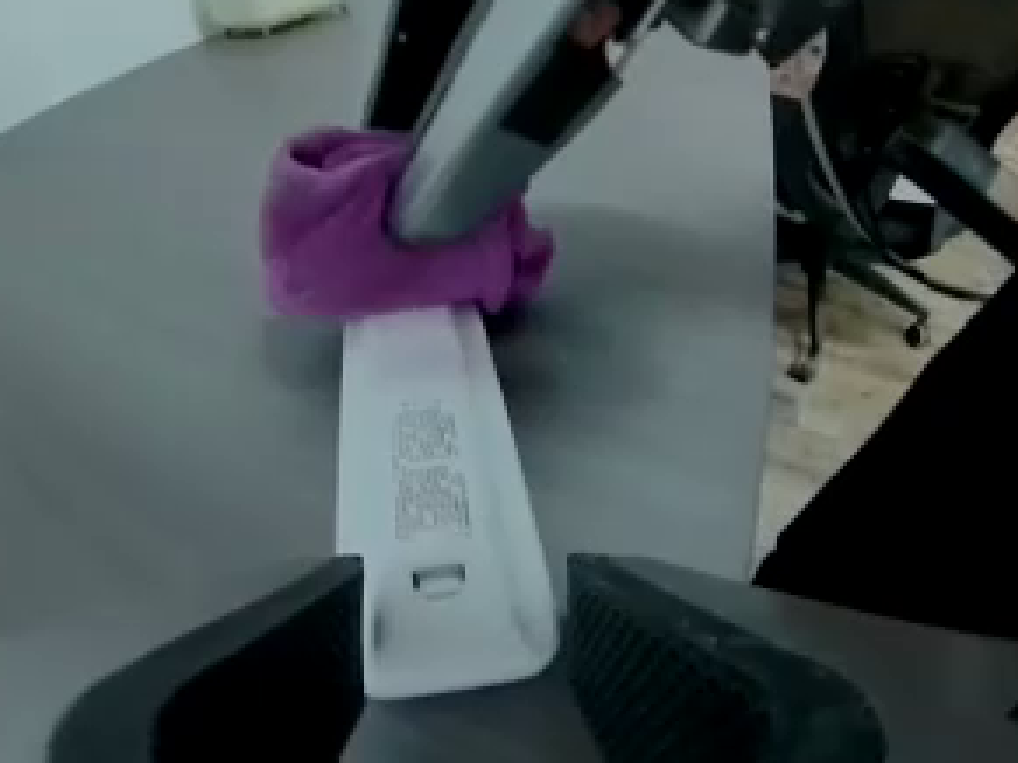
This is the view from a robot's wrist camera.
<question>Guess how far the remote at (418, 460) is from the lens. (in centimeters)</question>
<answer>Approx. 12.3 cm.</answer>
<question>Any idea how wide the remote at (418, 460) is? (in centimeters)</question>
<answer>Approx. 4.5 cm.</answer>
